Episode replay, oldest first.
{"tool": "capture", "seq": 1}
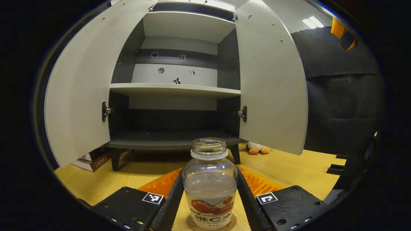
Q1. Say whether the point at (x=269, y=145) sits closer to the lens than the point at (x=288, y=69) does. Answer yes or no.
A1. No

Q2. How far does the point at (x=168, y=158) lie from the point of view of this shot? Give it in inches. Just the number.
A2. 20

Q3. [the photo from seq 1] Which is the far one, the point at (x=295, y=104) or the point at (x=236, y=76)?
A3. point at (x=236, y=76)

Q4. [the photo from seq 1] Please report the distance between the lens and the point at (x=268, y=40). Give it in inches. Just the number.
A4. 10

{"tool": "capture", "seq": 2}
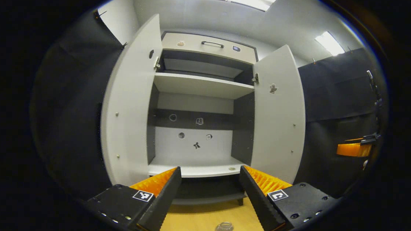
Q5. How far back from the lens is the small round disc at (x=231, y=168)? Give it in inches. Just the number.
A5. 20

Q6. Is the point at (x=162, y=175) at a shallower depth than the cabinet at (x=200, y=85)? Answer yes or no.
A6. Yes

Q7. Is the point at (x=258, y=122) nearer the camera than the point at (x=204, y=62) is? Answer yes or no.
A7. Yes

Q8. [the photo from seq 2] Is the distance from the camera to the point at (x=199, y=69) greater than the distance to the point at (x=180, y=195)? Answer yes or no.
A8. Yes

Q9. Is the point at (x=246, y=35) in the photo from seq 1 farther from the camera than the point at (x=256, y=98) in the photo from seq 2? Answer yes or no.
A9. No

